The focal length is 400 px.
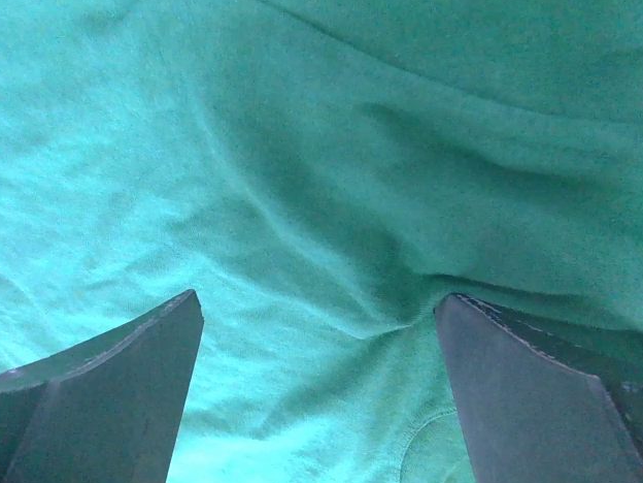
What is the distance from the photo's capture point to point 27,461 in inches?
2.48

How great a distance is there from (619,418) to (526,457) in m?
0.033

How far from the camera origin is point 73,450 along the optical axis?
0.237 feet

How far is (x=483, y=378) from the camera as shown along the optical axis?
106mm

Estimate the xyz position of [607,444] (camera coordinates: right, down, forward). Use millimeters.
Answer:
(43, 31, 61)

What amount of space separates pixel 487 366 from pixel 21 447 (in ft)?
0.321

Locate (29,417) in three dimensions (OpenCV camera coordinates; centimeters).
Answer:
(-4.5, 2.7, 6.2)

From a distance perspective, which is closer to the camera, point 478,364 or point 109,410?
point 109,410

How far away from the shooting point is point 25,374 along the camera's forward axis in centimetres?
7.6

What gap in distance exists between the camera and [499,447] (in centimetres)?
9.7

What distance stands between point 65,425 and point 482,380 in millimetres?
95

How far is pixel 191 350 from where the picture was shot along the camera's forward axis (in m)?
0.137

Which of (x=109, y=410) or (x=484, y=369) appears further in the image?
(x=484, y=369)

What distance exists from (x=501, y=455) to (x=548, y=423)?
0.027 metres

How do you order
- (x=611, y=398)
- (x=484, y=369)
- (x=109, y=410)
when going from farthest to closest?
(x=484, y=369)
(x=109, y=410)
(x=611, y=398)

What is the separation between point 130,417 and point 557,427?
9.0cm

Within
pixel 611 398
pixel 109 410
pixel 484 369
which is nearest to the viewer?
pixel 611 398

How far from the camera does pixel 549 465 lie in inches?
2.97

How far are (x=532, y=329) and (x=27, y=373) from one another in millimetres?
111

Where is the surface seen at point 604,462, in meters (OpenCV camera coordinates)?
(0.045, 0.035, 0.063)

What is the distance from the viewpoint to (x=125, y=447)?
9.1 centimetres

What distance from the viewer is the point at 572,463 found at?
0.227 feet
